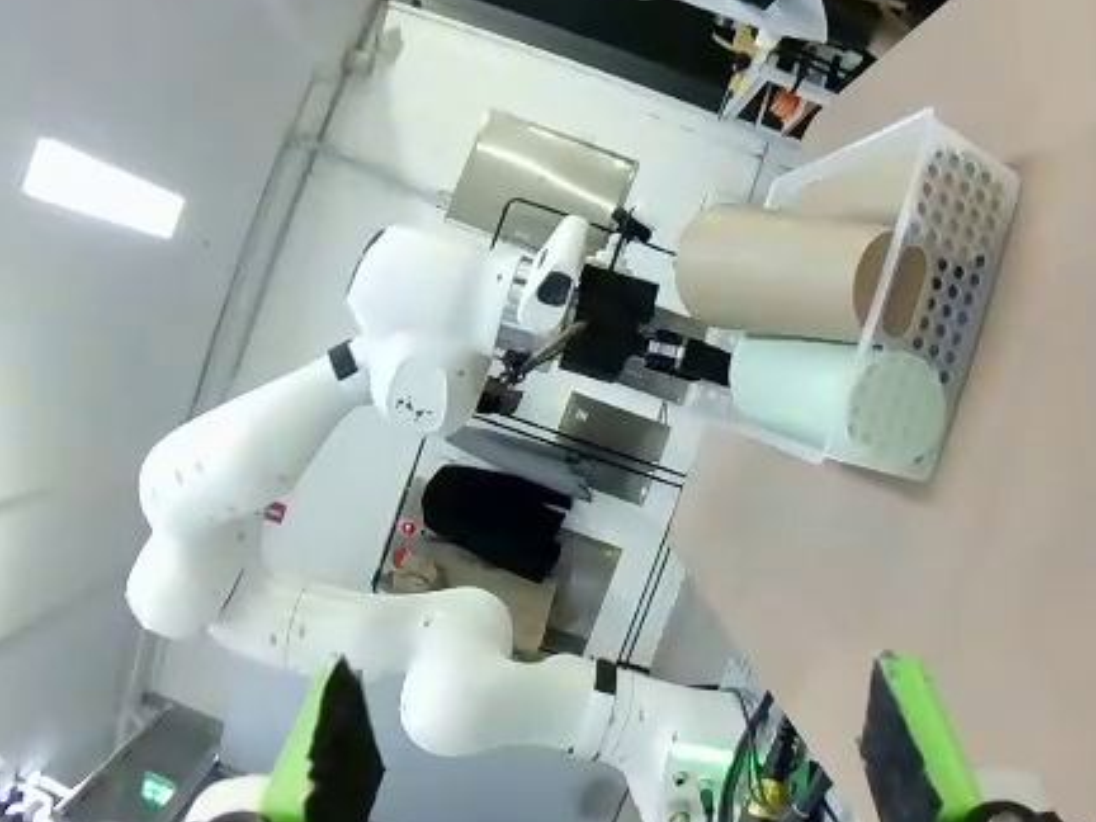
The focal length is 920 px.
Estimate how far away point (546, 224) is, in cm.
423.8
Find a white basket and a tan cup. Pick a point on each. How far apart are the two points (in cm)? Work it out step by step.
White basket: at (917, 181), depth: about 47.4 cm
Tan cup: at (769, 275), depth: about 52.7 cm
Gap across the image: about 8.7 cm
Depth gap = 52.7 - 47.4 = 5.3 cm
Distance = sqrt(gap across the image^2 + depth gap^2) = sqrt(8.7^2 + 5.3^2) = 10.2 cm
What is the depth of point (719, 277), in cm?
56.8
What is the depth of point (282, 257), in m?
4.299
